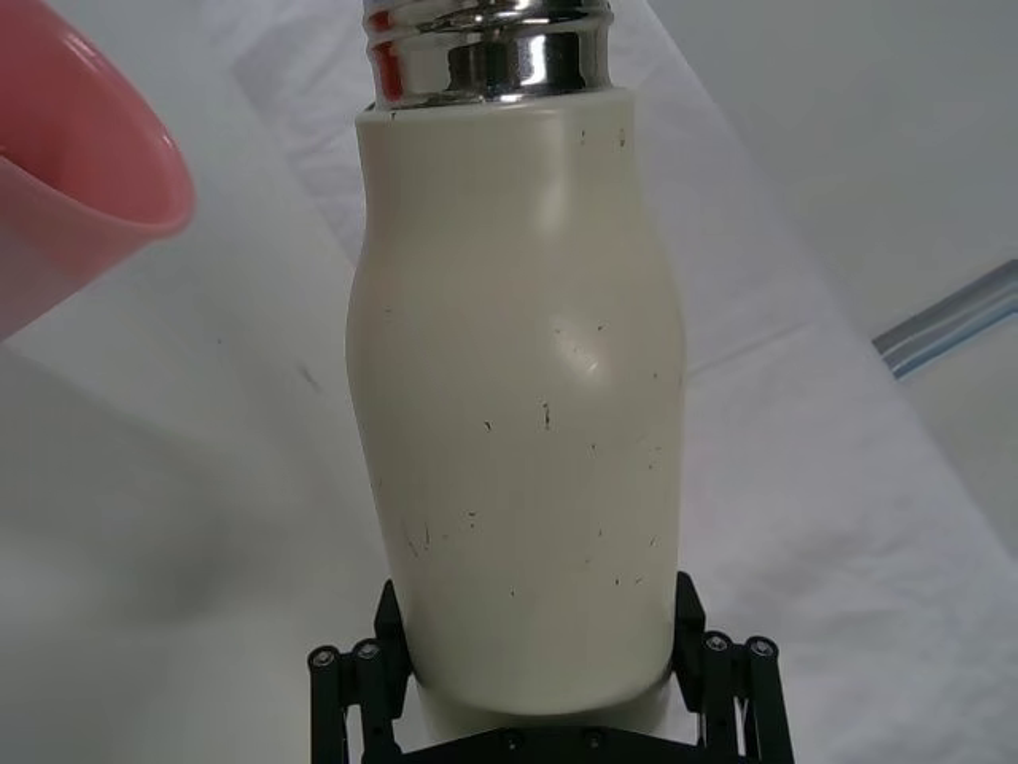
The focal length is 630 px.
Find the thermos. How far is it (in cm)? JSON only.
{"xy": [516, 382], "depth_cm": 10.4}
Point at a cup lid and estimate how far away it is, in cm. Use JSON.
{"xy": [70, 177], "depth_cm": 15.1}
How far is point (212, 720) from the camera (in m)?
0.172
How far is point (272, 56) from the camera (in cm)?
55.3
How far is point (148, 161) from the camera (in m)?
0.150
